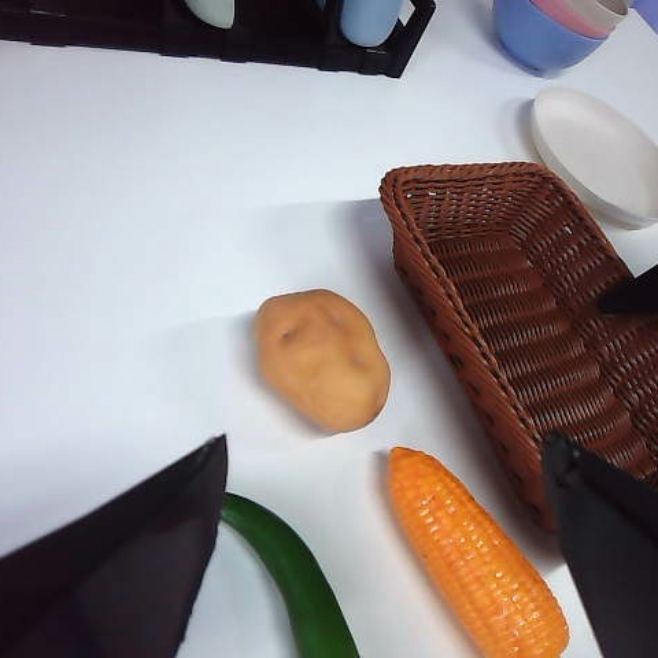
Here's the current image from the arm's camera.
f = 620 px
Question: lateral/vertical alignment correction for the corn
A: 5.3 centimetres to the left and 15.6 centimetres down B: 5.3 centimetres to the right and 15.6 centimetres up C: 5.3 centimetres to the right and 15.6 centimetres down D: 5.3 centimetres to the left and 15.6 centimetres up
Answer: C

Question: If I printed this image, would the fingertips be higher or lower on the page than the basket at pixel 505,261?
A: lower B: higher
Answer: A

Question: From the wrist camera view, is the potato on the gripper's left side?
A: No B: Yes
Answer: B

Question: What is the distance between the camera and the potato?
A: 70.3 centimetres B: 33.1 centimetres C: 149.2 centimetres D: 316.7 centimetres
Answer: B

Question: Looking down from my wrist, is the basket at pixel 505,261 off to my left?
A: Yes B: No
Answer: B

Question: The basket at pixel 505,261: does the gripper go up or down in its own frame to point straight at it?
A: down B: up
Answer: A

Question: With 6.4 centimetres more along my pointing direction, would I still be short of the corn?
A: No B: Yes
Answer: B

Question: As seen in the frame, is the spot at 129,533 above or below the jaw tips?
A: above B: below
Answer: B

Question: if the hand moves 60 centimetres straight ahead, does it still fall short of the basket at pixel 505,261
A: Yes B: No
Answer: B

